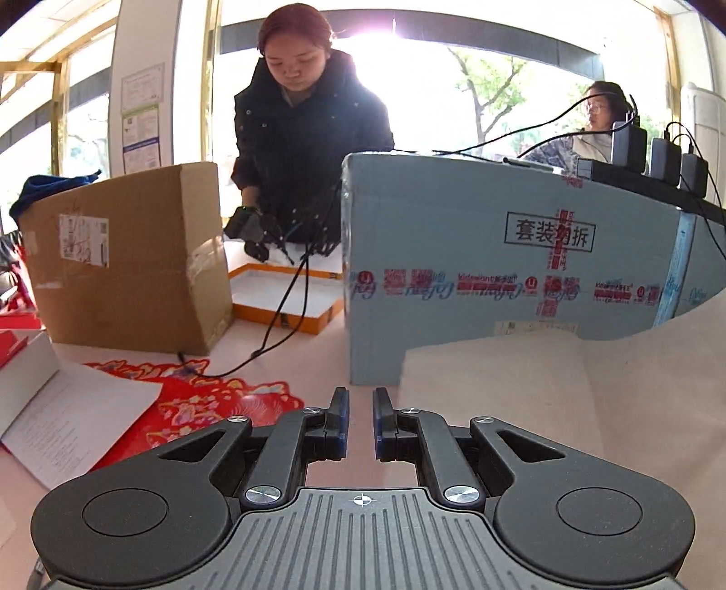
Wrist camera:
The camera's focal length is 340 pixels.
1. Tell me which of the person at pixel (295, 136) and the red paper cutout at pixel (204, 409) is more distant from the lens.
The person
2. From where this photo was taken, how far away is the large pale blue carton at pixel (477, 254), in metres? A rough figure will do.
Roughly 0.35 metres
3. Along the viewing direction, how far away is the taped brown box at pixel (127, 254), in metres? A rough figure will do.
Roughly 0.39 metres
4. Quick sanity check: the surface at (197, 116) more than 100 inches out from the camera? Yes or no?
No
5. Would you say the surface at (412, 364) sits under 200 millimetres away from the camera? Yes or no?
No
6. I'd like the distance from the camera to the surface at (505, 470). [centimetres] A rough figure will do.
Roughly 7 centimetres
